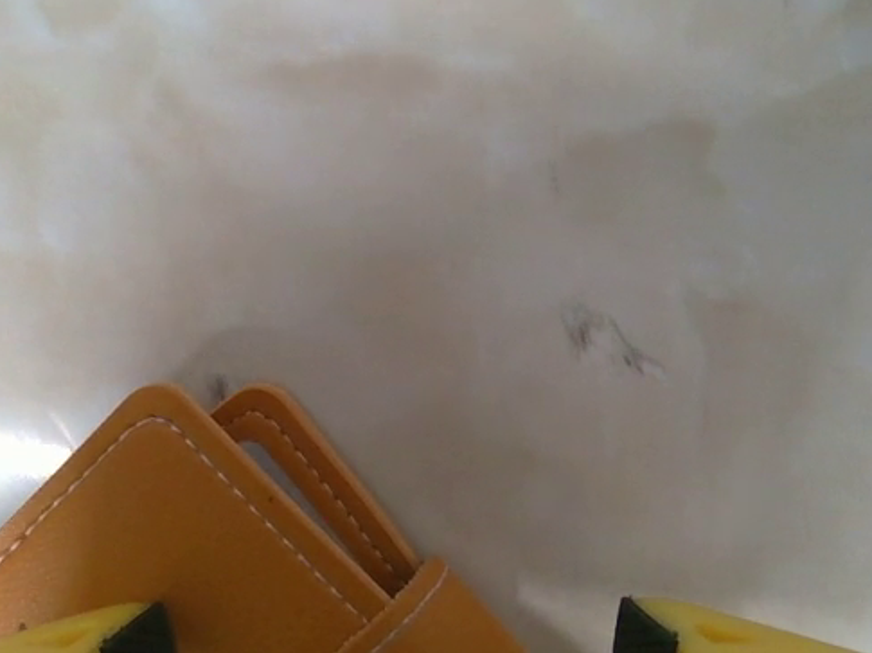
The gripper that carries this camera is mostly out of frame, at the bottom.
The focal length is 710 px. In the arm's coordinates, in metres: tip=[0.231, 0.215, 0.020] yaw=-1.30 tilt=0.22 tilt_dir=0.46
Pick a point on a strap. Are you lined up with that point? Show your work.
Strap: at (396, 648)
Where the gripper would land: (391, 633)
Error right in the image ≈ 0.001 m
Error up in the image ≈ -0.001 m
Image right, in the arm's axes = (cos(yaw), sin(yaw)) = (cos(-1.30), sin(-1.30)) = (0.267, -0.964)
Image up, in the arm's axes = (-sin(yaw), cos(yaw)) = (0.964, 0.267)
Move = error right · image right + error up · image up = 0.001 · (0.267, -0.964) + (-0.001) · (0.964, 0.267) = (-0.001, -0.001) m
New position = tip + move = (0.231, 0.215) + (-0.001, -0.001) = (0.230, 0.214) m
Distance to move = √((-0.001)² + (-0.001)²) = 0.001 m
Lined up (within 0.02 m)? 0.001 < 0.02, so yes
